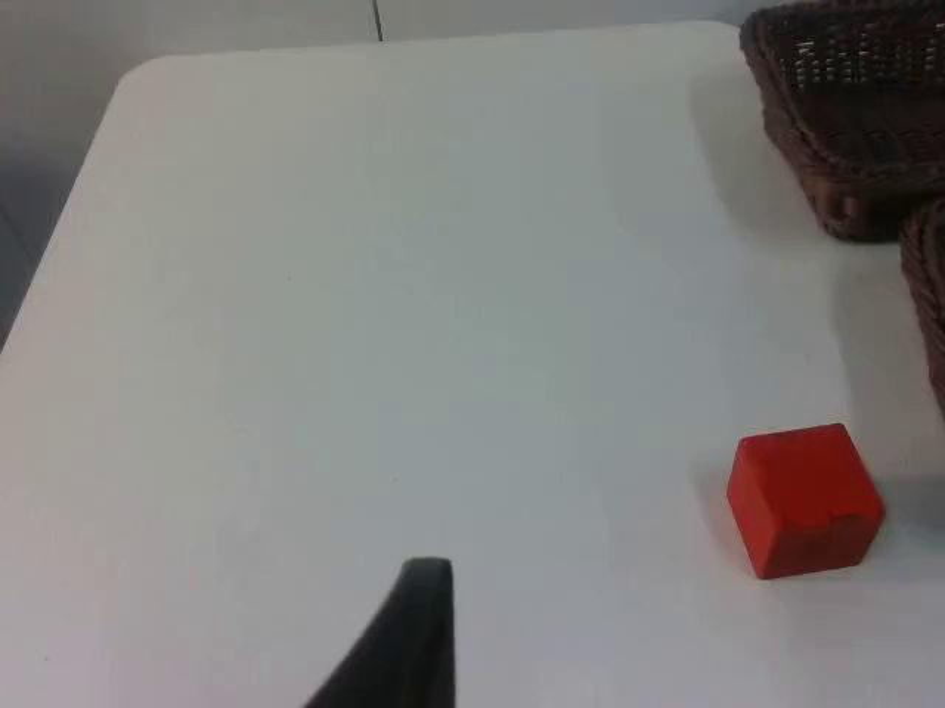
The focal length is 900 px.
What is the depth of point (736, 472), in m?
0.427
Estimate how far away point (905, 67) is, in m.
0.623
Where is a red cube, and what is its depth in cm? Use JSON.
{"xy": [805, 502], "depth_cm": 39.0}
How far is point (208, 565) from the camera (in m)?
0.441
